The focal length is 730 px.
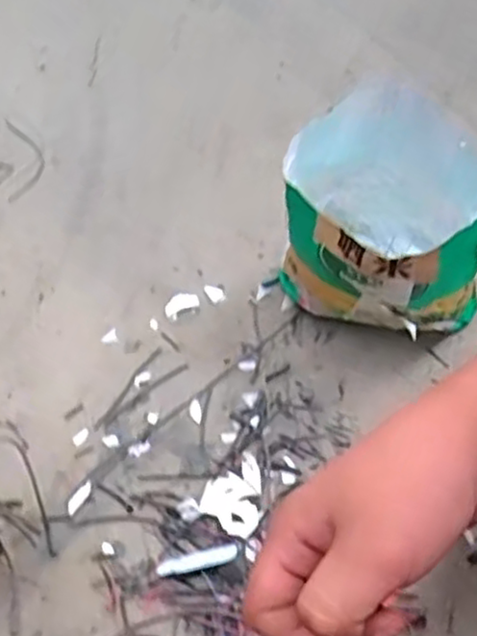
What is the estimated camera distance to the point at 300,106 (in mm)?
1260

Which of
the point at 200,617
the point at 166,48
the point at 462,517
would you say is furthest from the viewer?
the point at 166,48

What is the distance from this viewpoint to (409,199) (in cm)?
93.3

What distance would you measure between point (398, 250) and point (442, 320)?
0.609ft

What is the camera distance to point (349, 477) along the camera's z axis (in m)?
0.271

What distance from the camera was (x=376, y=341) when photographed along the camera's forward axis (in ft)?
3.097

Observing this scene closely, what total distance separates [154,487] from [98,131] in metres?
0.652

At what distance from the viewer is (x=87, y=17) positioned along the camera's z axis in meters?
1.369

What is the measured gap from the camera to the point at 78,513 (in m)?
0.871

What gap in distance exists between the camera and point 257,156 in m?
1.181

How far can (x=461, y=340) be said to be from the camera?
93.3cm

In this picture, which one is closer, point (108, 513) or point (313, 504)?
point (313, 504)

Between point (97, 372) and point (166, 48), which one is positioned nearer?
point (97, 372)

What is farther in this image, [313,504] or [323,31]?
[323,31]

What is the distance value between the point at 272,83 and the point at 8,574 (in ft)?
2.885

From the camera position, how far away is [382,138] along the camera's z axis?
0.858 meters

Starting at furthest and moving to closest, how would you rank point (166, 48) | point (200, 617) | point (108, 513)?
point (166, 48) > point (108, 513) > point (200, 617)

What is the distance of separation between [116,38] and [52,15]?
165mm

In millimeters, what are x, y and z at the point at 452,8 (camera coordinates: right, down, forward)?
(380, -543, 1281)

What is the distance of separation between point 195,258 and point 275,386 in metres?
0.248

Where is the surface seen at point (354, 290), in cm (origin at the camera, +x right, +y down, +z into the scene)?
(13.3, -3.1, 81.9)

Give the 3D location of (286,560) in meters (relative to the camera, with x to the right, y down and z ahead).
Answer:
(0.020, 0.098, 0.288)

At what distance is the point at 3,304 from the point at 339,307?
1.587ft
